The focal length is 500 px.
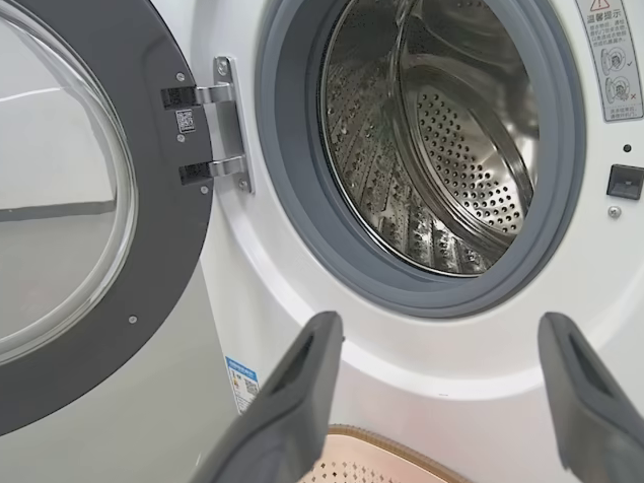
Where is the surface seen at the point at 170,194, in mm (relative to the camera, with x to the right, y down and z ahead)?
(-149, -46, 546)

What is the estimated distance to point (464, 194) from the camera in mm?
807

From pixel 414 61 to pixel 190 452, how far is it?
688mm

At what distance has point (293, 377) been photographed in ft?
0.302

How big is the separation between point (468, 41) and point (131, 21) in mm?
452

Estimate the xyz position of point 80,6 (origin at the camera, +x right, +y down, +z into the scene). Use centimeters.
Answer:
(-19.5, -19.2, 46.8)

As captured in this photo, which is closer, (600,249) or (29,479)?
(600,249)

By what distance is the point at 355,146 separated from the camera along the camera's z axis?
77.0cm

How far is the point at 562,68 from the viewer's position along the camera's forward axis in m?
0.317

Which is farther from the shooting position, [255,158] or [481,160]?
[481,160]

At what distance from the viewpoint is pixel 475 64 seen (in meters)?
0.730

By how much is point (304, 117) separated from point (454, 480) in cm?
41.9

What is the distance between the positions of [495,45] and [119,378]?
0.846 meters

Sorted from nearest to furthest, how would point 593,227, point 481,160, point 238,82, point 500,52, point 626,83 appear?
point 626,83 → point 593,227 → point 238,82 → point 500,52 → point 481,160

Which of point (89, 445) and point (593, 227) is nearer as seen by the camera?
point (593, 227)

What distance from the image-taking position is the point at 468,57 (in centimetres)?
73.4

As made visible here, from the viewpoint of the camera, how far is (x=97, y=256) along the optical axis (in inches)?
20.48

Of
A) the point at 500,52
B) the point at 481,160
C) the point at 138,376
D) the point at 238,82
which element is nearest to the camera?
the point at 238,82

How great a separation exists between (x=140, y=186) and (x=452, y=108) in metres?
0.480

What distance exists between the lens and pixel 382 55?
2.542 ft

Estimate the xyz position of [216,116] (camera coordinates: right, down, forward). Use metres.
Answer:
(-0.106, -0.127, 0.555)

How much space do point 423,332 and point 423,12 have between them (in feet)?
1.679

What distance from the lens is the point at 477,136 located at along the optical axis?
76.4cm
